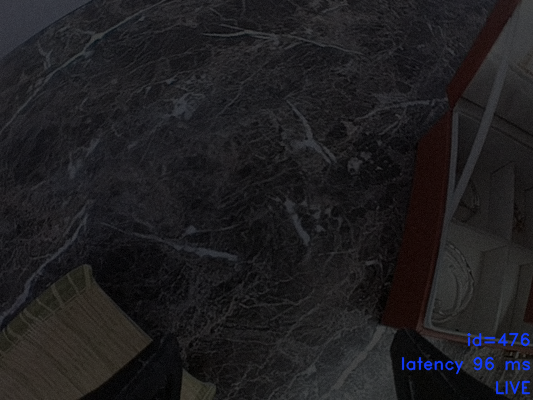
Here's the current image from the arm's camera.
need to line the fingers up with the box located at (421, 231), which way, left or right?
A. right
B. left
A. right
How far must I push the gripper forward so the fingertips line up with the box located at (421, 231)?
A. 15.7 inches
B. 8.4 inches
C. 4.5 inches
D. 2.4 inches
C. 4.5 inches
